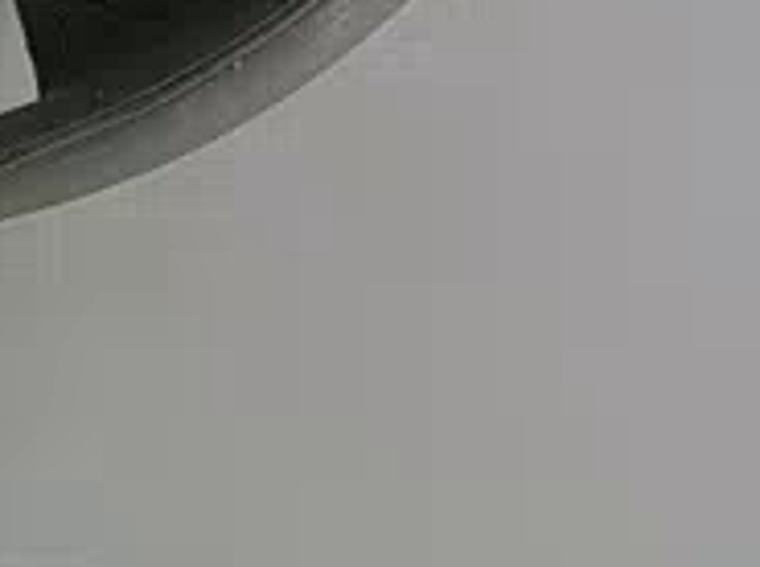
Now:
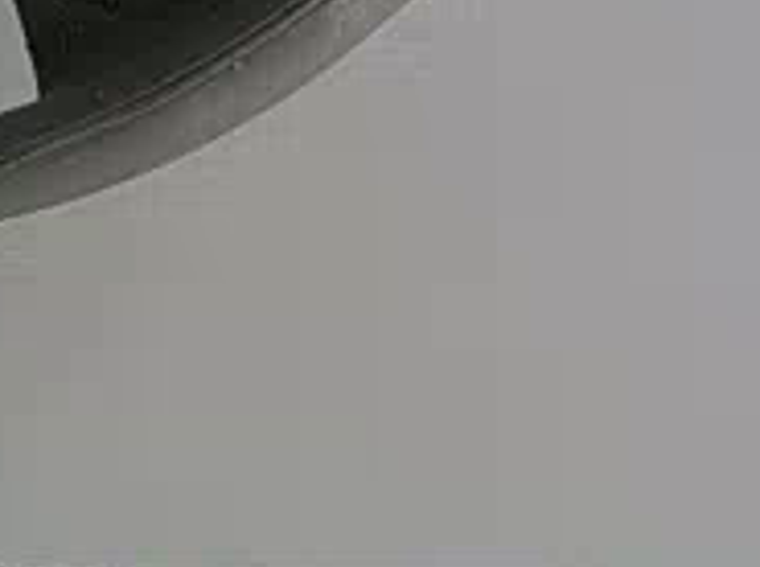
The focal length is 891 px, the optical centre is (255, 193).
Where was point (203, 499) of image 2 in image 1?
[185, 536]
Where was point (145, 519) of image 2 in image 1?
[133, 553]
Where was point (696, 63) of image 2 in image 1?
[635, 159]
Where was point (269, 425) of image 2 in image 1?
[246, 471]
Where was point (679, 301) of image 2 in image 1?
[617, 371]
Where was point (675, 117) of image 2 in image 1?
[616, 206]
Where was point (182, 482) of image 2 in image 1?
[167, 521]
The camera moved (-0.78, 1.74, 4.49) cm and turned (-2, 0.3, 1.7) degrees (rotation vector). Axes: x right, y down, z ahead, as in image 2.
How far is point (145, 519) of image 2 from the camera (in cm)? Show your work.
Same point in image 1: (133, 553)
Lens distortion: small
Without the rotation = (133, 553) rotated by (2, -0.3, -1.7) degrees = (140, 521)
Shift in x = 140 - 145 = -5 px, too small to triangulate
Depth by eye ≈ 35.4 cm
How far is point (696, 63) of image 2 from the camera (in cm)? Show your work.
Same point in image 1: (635, 159)
Lens distortion: small
Without the rotation = (635, 159) rotated by (2, -0.3, -1.7) degrees = (629, 117)
Shift in x = 629 - 696 = -67 px
Pixels from centre = 629 - 255 = 374 px
Depth = (focal length × move right - pixels from centre × move ahead) / shift = (891 × (-0.78) - 374 × 4.49) / (-67) = (-694.98 - 1679.26) / (-67) = -2374.24 / (-67) = 35.4 cm
